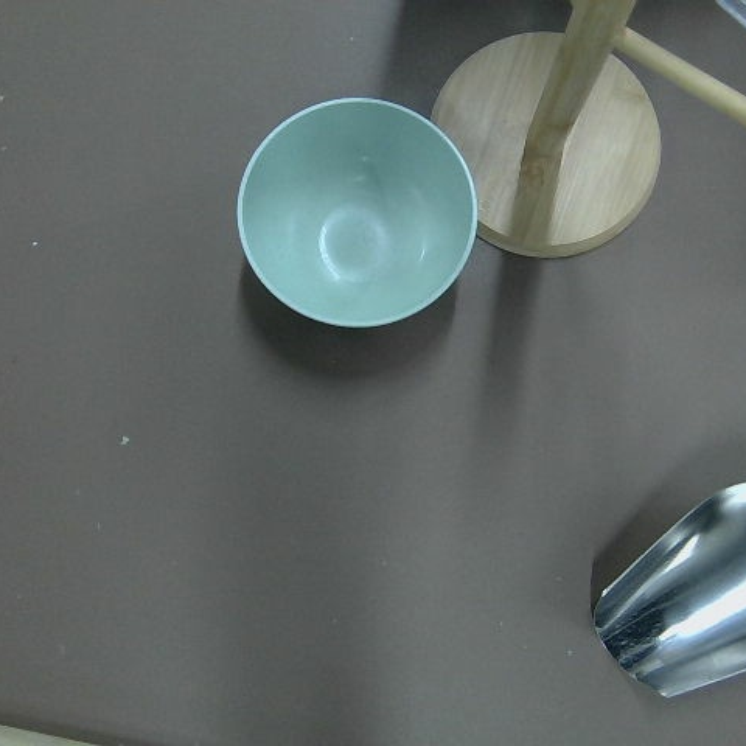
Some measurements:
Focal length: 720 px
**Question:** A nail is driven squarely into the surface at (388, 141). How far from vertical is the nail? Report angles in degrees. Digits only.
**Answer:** 56

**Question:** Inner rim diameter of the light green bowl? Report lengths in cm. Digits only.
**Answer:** 13

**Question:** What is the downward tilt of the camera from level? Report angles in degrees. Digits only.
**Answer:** 81

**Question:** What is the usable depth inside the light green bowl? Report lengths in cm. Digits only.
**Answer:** 5

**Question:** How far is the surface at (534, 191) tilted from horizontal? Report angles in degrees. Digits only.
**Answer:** 3

